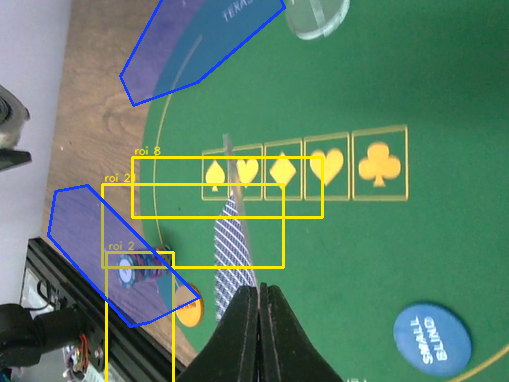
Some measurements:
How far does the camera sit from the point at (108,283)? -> Around 0.501 metres
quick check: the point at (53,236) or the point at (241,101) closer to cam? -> The point at (241,101)
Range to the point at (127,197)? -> Around 0.474 metres
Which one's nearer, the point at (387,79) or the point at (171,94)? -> The point at (387,79)
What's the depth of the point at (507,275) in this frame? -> Around 0.199 metres
